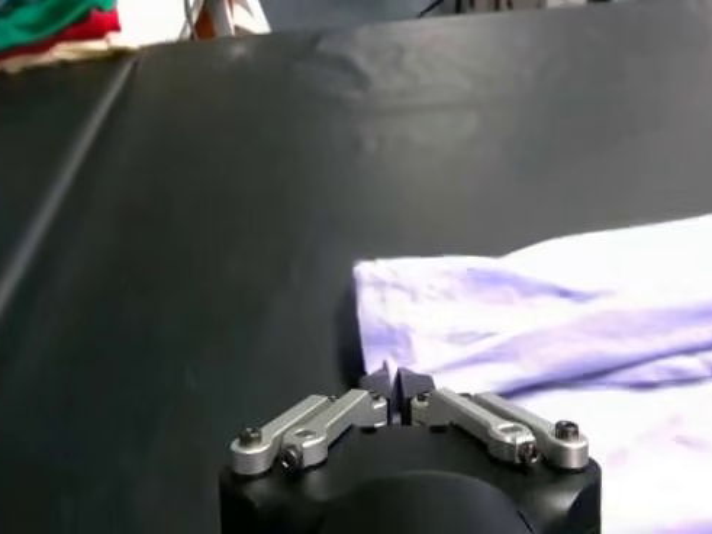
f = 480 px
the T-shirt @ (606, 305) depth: 23.3 centimeters
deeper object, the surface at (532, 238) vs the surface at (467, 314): the surface at (532, 238)
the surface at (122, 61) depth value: 54.5 centimeters
